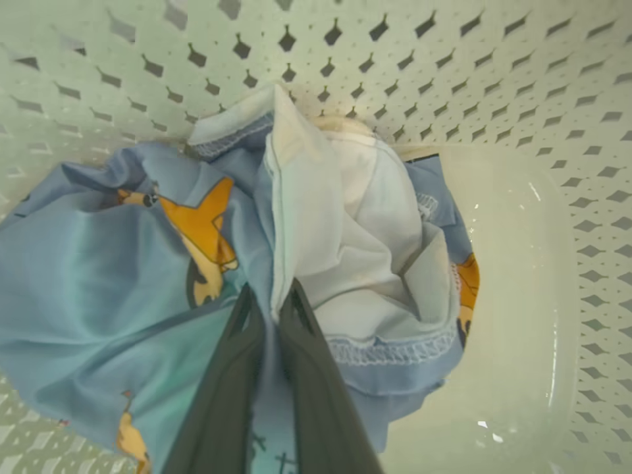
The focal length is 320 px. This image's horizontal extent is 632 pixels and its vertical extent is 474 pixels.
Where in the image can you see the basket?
[585,99]

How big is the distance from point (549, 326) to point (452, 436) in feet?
0.250

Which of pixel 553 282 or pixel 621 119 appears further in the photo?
pixel 553 282

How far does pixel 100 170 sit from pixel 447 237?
0.452 feet

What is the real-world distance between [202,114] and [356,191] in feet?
0.199

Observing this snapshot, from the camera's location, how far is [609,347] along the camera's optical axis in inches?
6.12

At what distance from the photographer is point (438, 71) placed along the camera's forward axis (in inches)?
4.01

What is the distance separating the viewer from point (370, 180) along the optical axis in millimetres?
123

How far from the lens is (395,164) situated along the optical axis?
12.5cm

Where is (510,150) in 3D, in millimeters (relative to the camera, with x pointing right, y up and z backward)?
(88, 40, -156)

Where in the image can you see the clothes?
[91, 283]

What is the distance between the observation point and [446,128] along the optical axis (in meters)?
0.145

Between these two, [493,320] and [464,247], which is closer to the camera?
[464,247]

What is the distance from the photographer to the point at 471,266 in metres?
0.138

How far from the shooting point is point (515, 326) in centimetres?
17.8

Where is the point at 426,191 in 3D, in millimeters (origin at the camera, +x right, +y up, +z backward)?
(45, 19, -140)

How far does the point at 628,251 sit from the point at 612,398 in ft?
0.229

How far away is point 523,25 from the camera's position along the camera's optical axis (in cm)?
8.2
